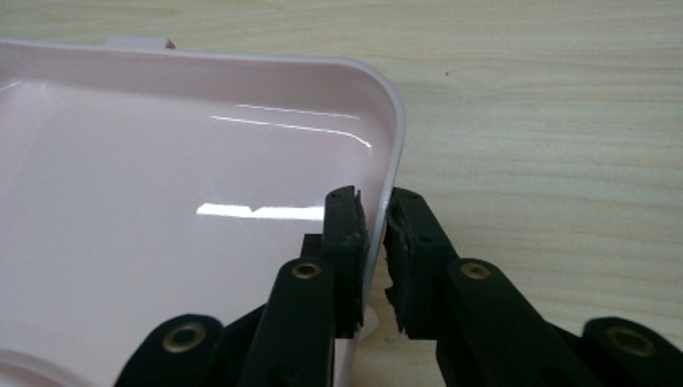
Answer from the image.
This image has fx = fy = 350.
Hey, which is nearer the camera, pixel (126, 63) or pixel (630, 250)?
A: pixel (630, 250)
B: pixel (126, 63)
B: pixel (126, 63)
How far is pixel (226, 150) away from pixel (542, 129)?
A: 36.1 in
B: 6.4 in
C: 20.3 in
D: 11.4 in
B: 6.4 in
how about pixel (226, 150), is it farther than 10 in from the camera
A: No
B: Yes
A: No
Depth to pixel (261, 171), please.
A: 3.2 in
B: 5.7 in
B: 5.7 in
Say which is more distant from the camera: pixel (142, 216) or pixel (372, 105).
A: pixel (142, 216)
B: pixel (372, 105)
A: pixel (142, 216)
depth from camera for pixel (542, 129)
A: 2.7 in
B: 7.4 in
C: 4.4 in
B: 7.4 in
